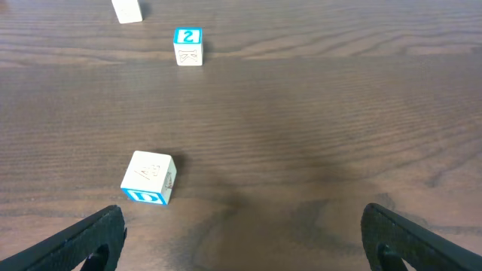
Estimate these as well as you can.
If two balls were rolled at equal speed straight from the camera, one to the block seen at (147,181) and one to the cube seen at (126,16), which object would be hit later, the cube seen at (126,16) or the block seen at (147,181)?
the cube

If you covered the half of the photo that does show the cube seen at (126,16), which half would stay visible, right or left?
right

Consider two claims. First: the cube seen at (126,16) is farther from the lens than the block seen at (147,181). Second: the block seen at (147,181) is farther from the lens than the cube seen at (126,16). Which one is correct, the first claim or the second claim?
the first claim

